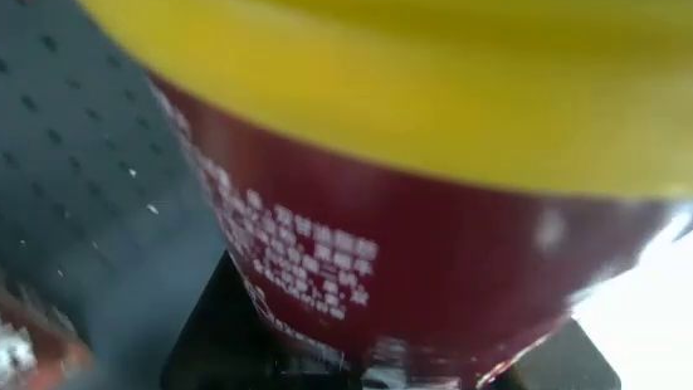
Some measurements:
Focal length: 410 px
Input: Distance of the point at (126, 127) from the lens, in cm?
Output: It's about 27.0 centimeters away.
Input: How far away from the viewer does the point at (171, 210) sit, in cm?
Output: Around 34.5 centimeters.
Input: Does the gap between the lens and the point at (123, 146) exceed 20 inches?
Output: nope
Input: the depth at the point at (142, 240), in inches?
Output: 13.2 inches or so.
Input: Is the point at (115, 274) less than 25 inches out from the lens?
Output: yep
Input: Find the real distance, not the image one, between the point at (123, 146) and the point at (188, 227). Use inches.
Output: roughly 4.0 inches
